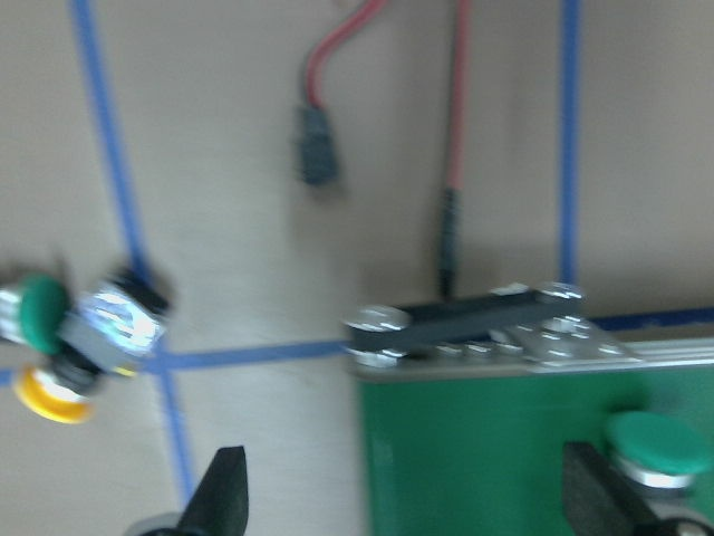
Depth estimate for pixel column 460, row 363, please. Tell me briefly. The depth is 0.232 m.
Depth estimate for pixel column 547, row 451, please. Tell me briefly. The depth is 0.245 m.
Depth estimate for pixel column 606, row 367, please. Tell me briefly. The depth is 0.236 m.
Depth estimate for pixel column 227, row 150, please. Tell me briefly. The depth is 0.267 m.
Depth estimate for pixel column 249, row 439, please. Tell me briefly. The depth is 0.309 m.
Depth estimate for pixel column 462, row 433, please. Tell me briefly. The depth is 0.239 m.
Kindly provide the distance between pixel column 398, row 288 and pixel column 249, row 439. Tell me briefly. Somewhere around 0.127 m.
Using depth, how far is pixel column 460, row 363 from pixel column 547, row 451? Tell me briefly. The distance is about 0.063 m.
